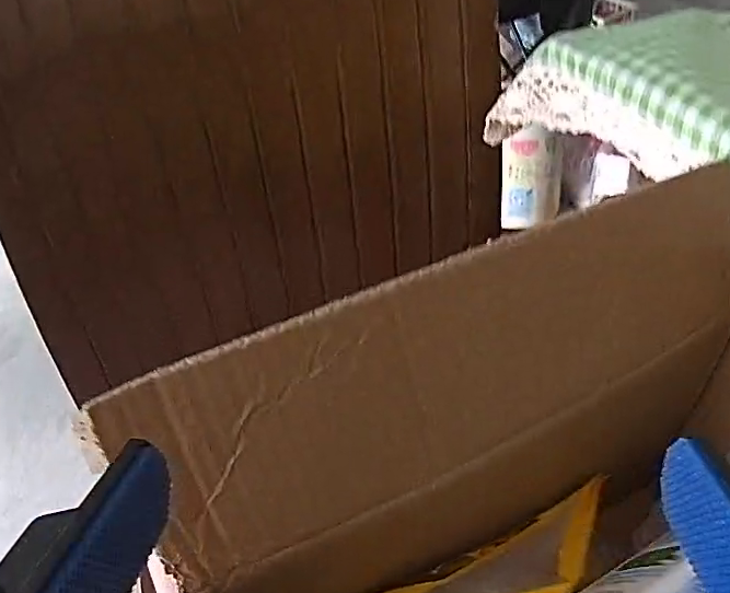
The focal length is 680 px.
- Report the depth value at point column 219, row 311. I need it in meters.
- 0.473 meters.
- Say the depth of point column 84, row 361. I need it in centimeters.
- 42.9 centimeters.
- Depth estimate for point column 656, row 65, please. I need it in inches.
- 13.2 inches.
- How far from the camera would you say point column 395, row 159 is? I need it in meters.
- 0.480 meters.
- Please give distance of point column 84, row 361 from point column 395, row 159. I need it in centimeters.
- 26.1 centimeters.
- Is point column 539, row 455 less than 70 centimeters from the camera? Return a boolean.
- True
